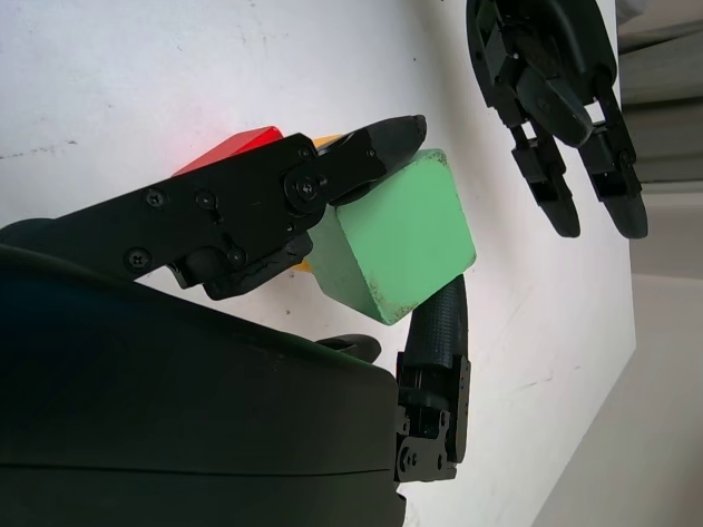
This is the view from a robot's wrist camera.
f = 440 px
distance camera to the point at (563,411) ... 61.7 centimetres
distance from camera to the point at (332,85) ... 30.9 centimetres
3D distance between the point at (644,419) and the point at (486,234) ... 53.1 centimetres
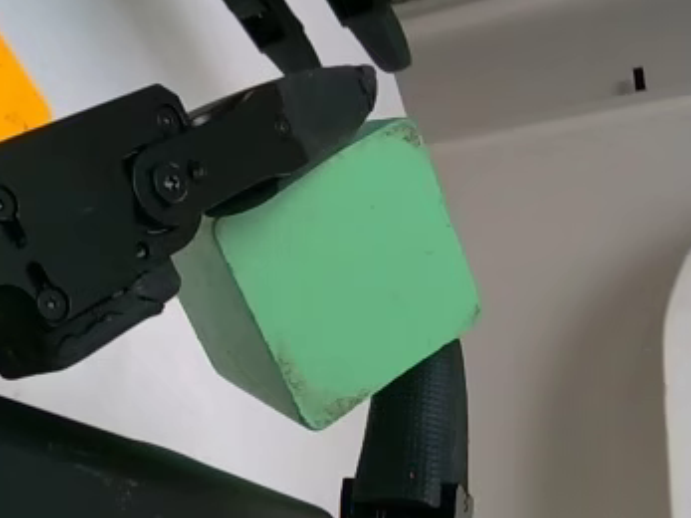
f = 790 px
distance camera to the point at (311,26) ... 69.3 centimetres
distance from camera to the point at (636,166) ... 108.5 centimetres
3D distance between the point at (116,393) and the point at (558,196) ... 80.8 centimetres
